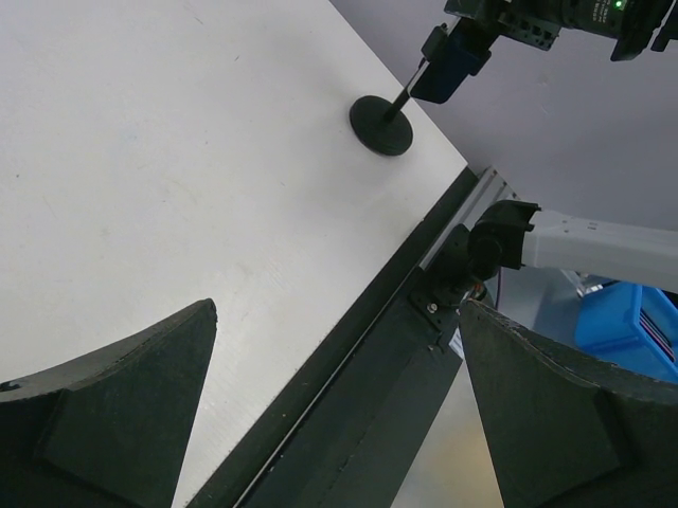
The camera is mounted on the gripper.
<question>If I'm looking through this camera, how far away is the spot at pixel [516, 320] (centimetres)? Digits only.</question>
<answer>66.7</answer>
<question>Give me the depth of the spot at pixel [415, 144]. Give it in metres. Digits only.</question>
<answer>0.707</answer>
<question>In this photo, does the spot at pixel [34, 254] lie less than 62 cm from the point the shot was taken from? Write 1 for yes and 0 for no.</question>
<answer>1</answer>
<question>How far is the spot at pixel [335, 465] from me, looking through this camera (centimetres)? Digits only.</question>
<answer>41.4</answer>
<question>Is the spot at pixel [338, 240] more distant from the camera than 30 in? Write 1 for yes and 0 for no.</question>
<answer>0</answer>
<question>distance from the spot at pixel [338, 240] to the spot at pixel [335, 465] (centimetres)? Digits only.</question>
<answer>26.0</answer>
